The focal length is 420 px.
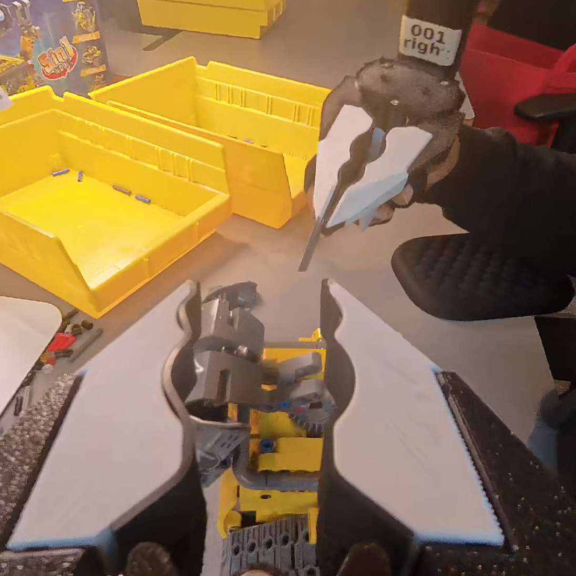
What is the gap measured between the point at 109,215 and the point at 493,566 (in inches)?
21.49

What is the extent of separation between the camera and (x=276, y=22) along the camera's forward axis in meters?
1.079

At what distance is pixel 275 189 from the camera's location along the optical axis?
0.490 meters

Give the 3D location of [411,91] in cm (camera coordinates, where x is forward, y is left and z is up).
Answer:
(30.8, -8.3, 13.2)

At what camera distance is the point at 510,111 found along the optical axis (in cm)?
100.5

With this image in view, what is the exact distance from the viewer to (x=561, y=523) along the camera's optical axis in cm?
6.3

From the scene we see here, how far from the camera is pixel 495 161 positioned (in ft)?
1.233

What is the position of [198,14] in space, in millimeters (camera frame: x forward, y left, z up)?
(940, 194, 566)

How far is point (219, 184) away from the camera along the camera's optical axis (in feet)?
1.582

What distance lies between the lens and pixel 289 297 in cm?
43.9

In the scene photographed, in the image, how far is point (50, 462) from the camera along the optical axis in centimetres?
6.9

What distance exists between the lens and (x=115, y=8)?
0.956 m

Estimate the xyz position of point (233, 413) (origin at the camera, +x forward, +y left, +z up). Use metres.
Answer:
(0.173, 0.024, -0.054)
